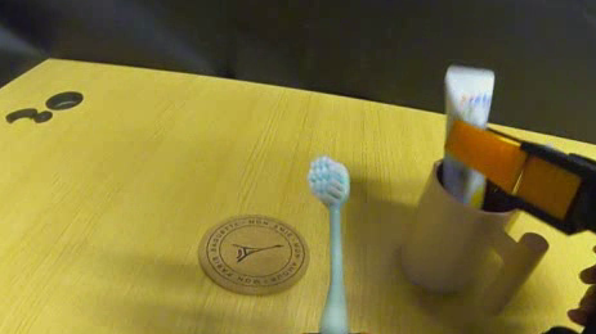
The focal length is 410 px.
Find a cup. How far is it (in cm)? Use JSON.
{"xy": [446, 249], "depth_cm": 28.4}
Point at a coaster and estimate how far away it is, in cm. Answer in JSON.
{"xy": [252, 254], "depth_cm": 32.2}
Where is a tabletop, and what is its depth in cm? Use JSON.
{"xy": [31, 267], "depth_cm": 25.1}
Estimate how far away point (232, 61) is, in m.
0.558
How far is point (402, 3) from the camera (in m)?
0.478
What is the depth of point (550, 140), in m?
0.590
